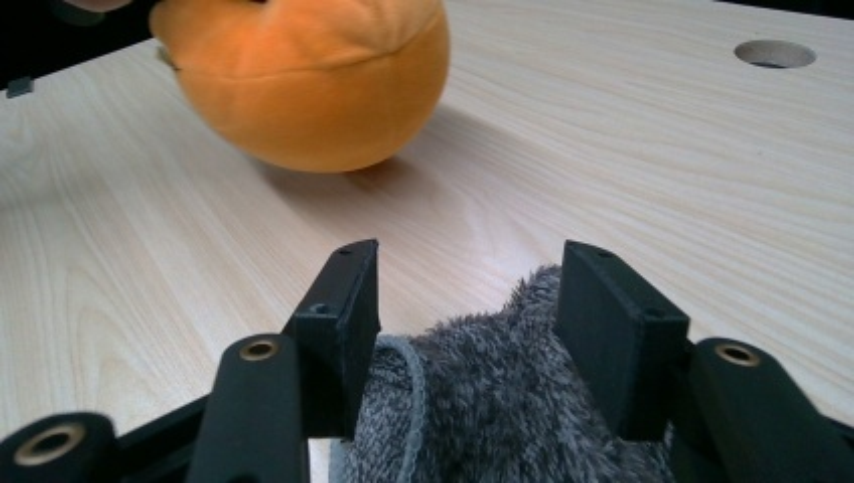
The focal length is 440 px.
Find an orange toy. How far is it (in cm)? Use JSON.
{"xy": [313, 75], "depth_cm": 18.3}
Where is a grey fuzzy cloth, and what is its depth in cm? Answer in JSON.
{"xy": [478, 413], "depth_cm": 13.1}
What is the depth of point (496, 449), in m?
0.120
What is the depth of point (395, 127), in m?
0.208
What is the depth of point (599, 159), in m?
0.255
